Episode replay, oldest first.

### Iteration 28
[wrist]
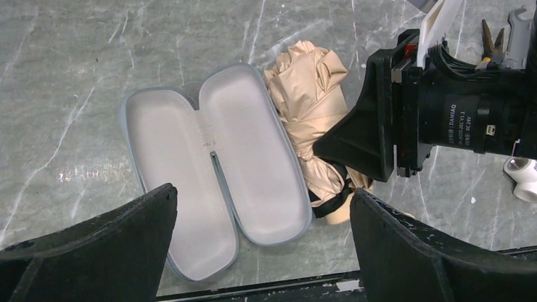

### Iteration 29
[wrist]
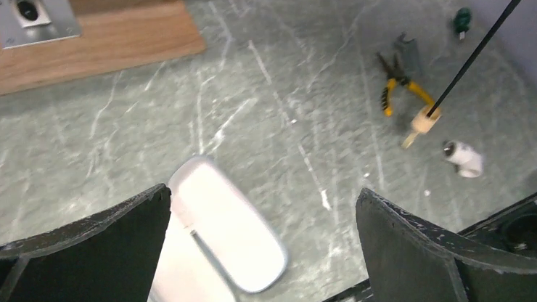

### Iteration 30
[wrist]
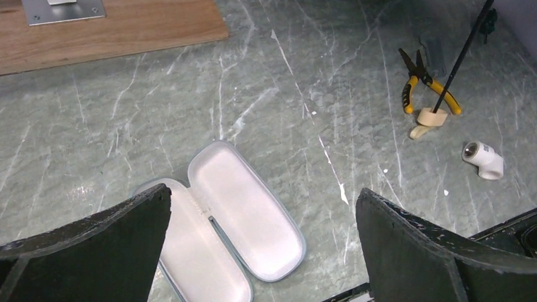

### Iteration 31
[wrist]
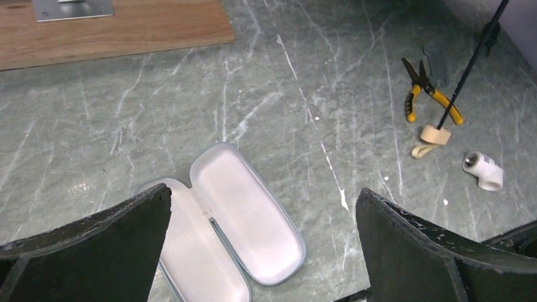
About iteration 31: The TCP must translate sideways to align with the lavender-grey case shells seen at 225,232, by 59 mm left.
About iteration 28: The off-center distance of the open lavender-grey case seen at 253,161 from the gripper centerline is 21 mm left.
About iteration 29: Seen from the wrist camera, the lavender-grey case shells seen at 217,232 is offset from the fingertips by 70 mm left.
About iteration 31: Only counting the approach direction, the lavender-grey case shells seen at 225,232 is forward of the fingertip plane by 88 mm.
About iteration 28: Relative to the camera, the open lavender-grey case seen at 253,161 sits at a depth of 340 mm.
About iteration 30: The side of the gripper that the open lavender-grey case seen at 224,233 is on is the left.
